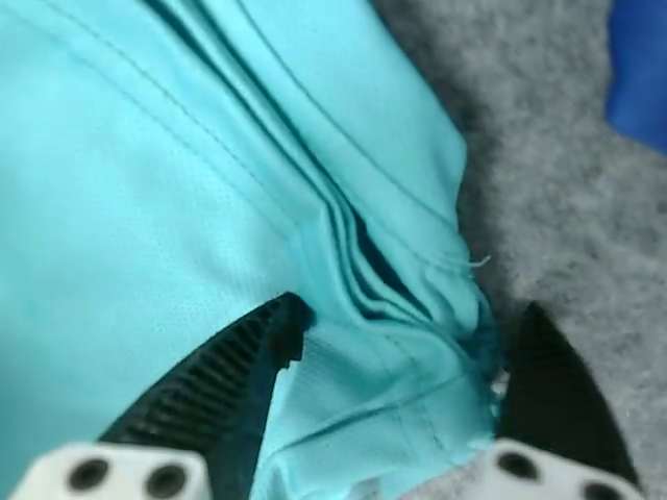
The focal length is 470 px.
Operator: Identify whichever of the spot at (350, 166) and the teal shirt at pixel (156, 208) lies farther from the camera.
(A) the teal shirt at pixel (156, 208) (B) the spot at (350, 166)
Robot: A
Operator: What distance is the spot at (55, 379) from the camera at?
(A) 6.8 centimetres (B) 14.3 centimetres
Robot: B
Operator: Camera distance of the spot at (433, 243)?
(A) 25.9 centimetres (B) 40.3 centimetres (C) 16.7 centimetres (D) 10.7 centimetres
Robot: D
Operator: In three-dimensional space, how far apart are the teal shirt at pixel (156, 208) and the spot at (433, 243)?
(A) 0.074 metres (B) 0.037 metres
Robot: A
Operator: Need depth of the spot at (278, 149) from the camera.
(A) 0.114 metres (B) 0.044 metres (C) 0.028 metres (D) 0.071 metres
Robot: A
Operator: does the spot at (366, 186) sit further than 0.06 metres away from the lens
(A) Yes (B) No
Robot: A
